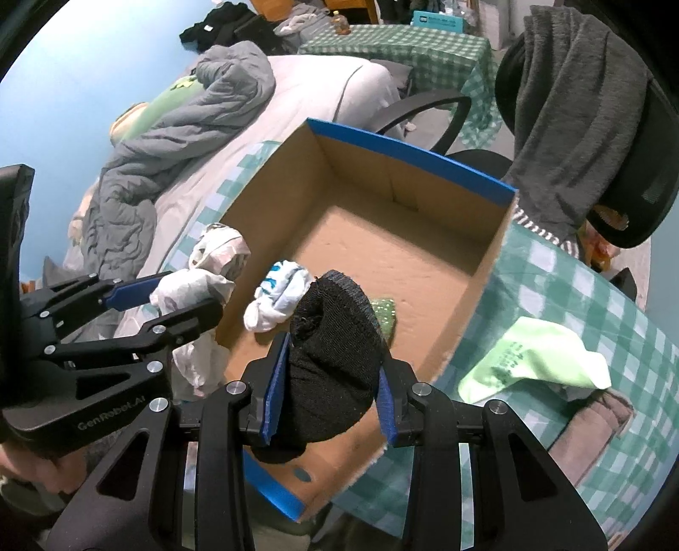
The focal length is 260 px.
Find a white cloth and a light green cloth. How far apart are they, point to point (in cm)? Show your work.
White cloth: at (286, 282), depth ≈ 27.0 cm
Light green cloth: at (536, 349), depth ≈ 17.5 cm
Offset across the image ≈ 23.8 cm
Depth offset = 27.0 − 17.5 = 9.5 cm
Total distance = √(offset across the image² + depth offset²) = √(23.8² + 9.5²) = 25.6 cm
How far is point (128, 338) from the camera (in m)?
0.092
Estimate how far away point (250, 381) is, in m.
0.082
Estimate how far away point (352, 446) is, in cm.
23.4
